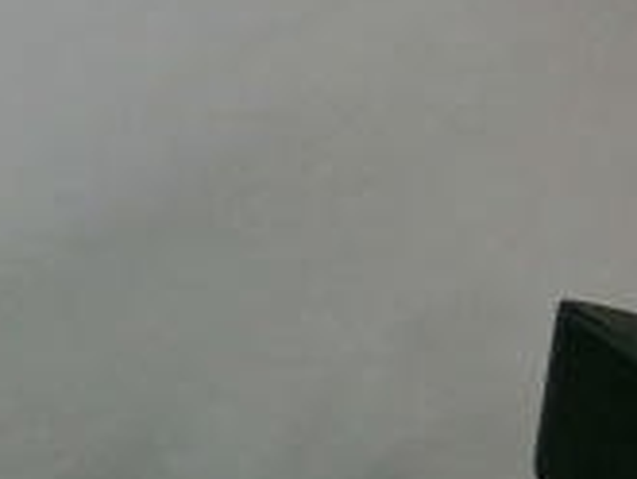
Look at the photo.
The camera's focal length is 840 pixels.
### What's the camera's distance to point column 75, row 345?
The range from the camera to point column 75, row 345 is 13.2 centimetres.

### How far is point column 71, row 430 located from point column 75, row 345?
Going straight from point column 71, row 430 to point column 75, row 345 covers 1.5 centimetres.

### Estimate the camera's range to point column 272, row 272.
Point column 272, row 272 sits 14.3 centimetres from the camera.

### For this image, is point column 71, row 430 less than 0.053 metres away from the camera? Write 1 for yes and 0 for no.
0

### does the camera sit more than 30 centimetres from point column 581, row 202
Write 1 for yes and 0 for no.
0

